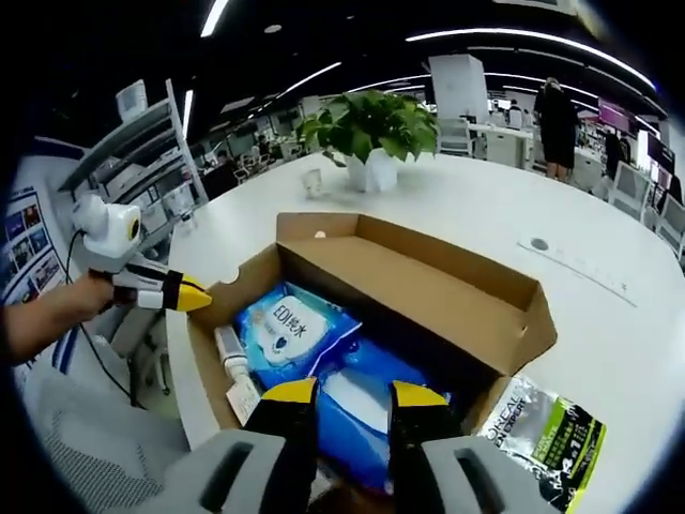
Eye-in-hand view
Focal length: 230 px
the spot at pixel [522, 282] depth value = 20.8 cm
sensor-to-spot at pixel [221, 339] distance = 23.0 cm
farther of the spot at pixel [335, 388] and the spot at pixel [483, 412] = the spot at pixel [335, 388]
